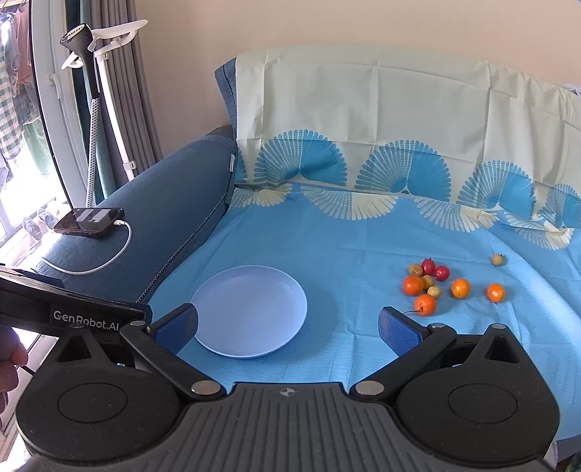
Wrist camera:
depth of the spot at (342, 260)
I'd estimate 561 millimetres.

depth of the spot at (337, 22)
I'd estimate 648 millimetres.

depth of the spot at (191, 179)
I'd estimate 627 millimetres.

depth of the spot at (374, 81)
I'd estimate 621 millimetres.

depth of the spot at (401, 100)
I'd estimate 625 millimetres.

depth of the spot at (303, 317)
I'd estimate 424 millimetres.

